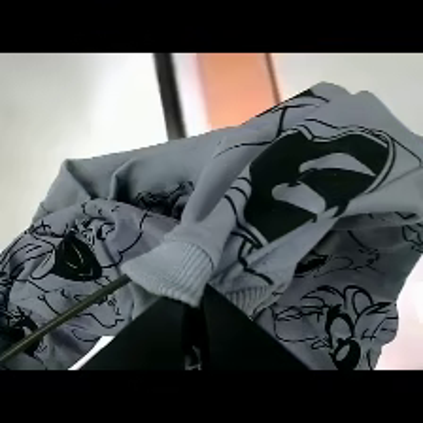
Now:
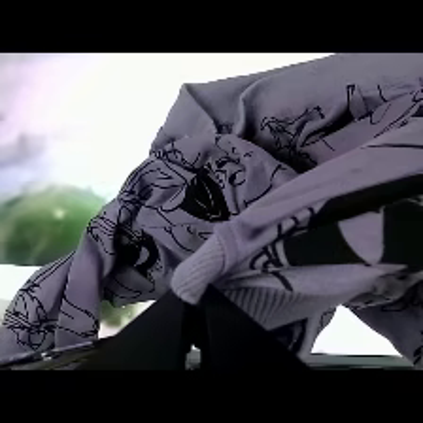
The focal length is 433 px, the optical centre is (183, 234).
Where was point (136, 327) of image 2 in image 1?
on the gripper
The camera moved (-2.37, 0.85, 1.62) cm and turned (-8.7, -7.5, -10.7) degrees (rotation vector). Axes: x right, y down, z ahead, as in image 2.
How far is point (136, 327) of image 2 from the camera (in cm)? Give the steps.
Same point in image 1: it moves with the camera, so can't triangulate
Depth by eye ≈ 14.5 cm
